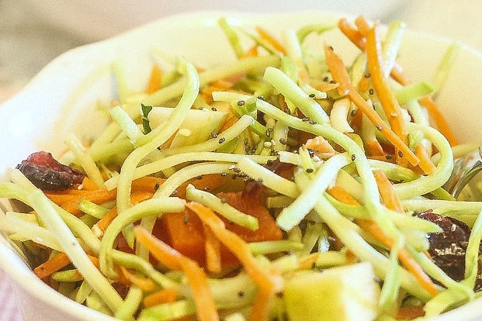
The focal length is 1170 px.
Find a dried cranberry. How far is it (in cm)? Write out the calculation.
Position in the image: (452, 247)
Edges: (429, 211), (479, 290)
Span in the image = sqrt((479 - 429)^2 + (290 - 211)^2) = 93 px
Actual span ≈ 1.9 cm
Distance from the camera = focal length * actual span / span in the image = 1170 * 1.9 / 93 = 23.9 cm
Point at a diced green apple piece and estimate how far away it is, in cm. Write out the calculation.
Position in the image: (332, 301)
Edges: (287, 312), (379, 290)
Span in the image = sqrt((379 - 287)^2 + (312 - 290)^2) = 95 px
Actual span ≈ 1.7 cm
Distance from the camera = focal length * actual span / span in the image = 1170 * 1.7 / 95 = 20.9 cm
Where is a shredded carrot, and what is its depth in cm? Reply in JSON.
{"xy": [247, 263], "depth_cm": 21.6}
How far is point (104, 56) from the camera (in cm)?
29.2
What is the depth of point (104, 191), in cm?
24.7
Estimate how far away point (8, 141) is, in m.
0.263
